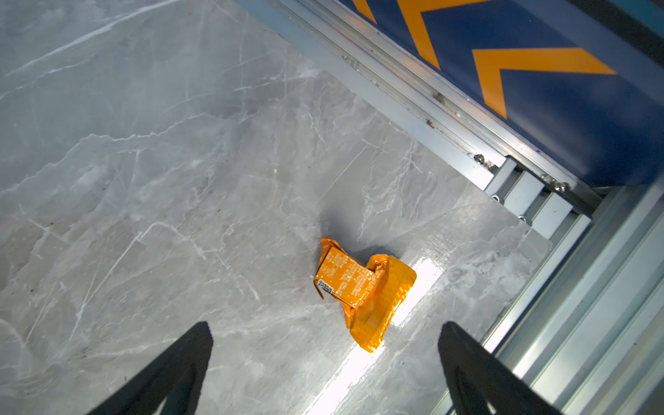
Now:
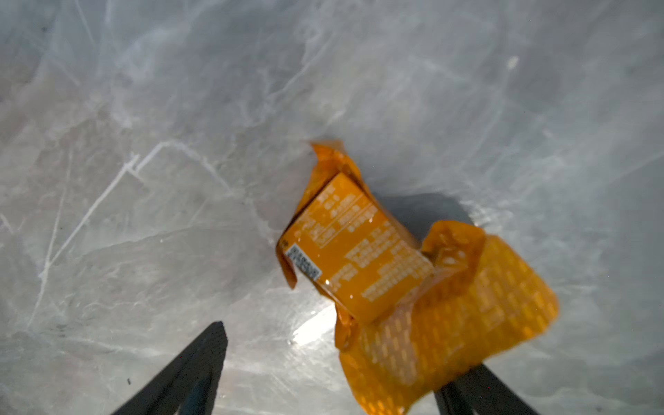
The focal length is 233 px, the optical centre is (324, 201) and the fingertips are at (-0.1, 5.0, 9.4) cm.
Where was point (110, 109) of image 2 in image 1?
[130, 214]
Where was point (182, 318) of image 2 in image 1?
[161, 316]
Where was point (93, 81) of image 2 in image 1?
[123, 204]
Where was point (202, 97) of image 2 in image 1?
[170, 201]
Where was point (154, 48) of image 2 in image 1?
[151, 188]
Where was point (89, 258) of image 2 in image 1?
[110, 293]
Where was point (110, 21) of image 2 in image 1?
[133, 181]
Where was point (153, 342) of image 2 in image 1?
[143, 340]
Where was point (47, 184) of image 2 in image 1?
[92, 257]
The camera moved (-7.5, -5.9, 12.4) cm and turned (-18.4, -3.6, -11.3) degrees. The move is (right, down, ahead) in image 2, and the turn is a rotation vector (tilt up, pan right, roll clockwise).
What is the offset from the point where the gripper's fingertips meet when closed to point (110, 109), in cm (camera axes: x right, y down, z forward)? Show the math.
Match in image 1: (130, 214)
Lens distortion: small
With the camera's turn undone = (130, 214) rotated by (18.4, 3.6, 11.3) degrees = (152, 101)
Shift in x = 152 - 110 = 42 px
Pixels from centre = 152 - 324 = -172 px
Depth = (focal length * move right - pixels from centre * move ahead) / shift = (233 * (-7.5) - (-172) * 12.4) / 42 = (-1747.5 - (-2132.8)) / 42 = 385.3 / 42 = 9.2 cm
Right of the camera: about -8.4 cm
Down from the camera: about -3.4 cm
Offset = (right, down, depth) - fingertips = (-8.4, -3.4, 9.2) - (-0.1, 5.0, 9.4) = (-8.3, -8.4, -0.2) cm
Between the fingers? no
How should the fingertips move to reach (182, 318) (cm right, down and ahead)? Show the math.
Match in image 1: (161, 316)
Lens distortion: small
With the camera's turn undone = (161, 316) rotated by (18.4, 3.6, 11.3) degrees = (183, 203)
Shift in y = 203 - 318 = -115 px
Pixels from centre = 203 - 201 = 2 px
Depth = (focal length * move down - pixels from centre * move ahead) / shift = (233 * (-5.9) - 2 * 12.4) / (-115) = (-1374.7 - 24.8) / (-115) = -1399.5 / (-115) = 12.2 cm
Right of the camera: about -7.5 cm
Down from the camera: about 5.7 cm
Offset = (right, down, depth) - fingertips = (-7.5, 5.7, 12.2) - (-0.1, 5.0, 9.4) = (-7.4, 0.7, 2.8) cm
Between the fingers? no
